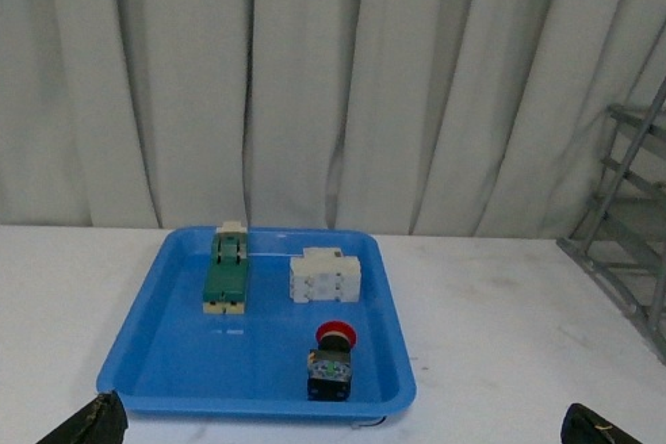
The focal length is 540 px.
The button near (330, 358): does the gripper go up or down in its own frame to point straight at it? down
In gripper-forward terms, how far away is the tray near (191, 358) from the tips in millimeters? 336
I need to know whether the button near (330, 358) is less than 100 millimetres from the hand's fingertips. nope
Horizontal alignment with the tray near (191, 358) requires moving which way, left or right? left
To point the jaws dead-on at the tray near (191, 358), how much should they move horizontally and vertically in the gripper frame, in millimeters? 98 left and 249 down
